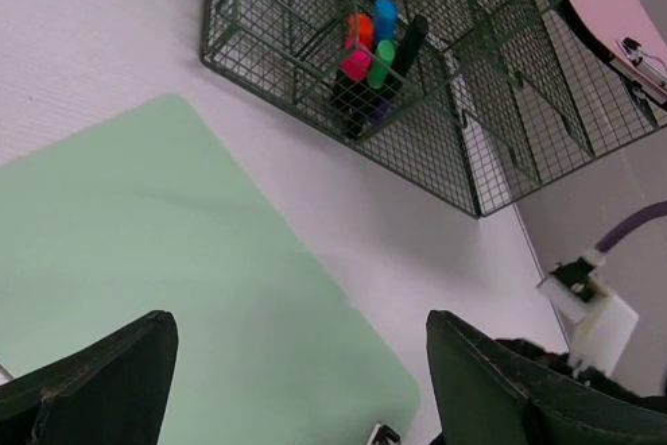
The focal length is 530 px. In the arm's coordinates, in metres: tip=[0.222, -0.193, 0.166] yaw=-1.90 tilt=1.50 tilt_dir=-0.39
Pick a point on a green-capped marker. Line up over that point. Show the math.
Green-capped marker: at (377, 73)
Where the gripper would land: (90, 439)
Offset right in the image: about 0.136 m
Offset up in the image: about 0.306 m
Image right, in the arm's axes = (cos(yaw), sin(yaw)) = (cos(-1.90), sin(-1.90)) = (-0.323, -0.946)
Image up, in the arm's axes = (-sin(yaw), cos(yaw)) = (0.946, -0.323)
Move = offset right * image right + offset up * image up = 0.136 * (-0.323, -0.946) + 0.306 * (0.946, -0.323) = (0.246, -0.227) m
Goal = tip + move = (0.222, -0.193) + (0.246, -0.227) = (0.468, -0.420) m
Length of the move = sqrt(0.246^2 + (-0.227)^2) = 0.335 m
Lined up to begin with (within 0.02 m)? 0.335 >= 0.02, so no
